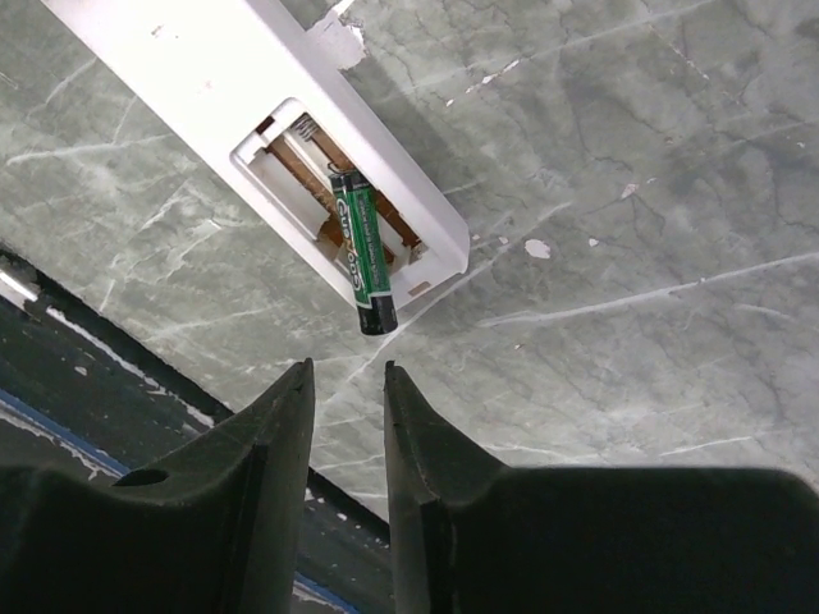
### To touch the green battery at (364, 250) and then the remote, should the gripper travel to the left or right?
left

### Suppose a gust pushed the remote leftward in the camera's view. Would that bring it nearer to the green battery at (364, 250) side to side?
no

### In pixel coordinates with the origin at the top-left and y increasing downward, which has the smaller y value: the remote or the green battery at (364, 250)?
the remote

